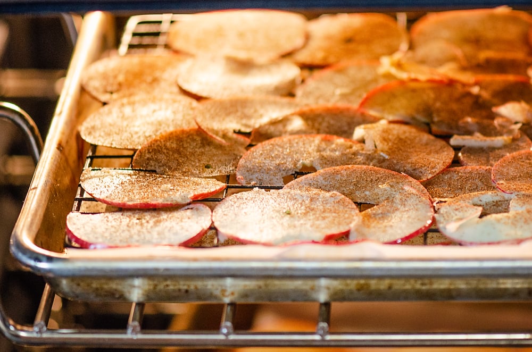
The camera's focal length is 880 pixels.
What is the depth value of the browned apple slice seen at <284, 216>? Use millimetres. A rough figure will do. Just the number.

416

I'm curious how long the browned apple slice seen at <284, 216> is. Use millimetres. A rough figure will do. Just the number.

70

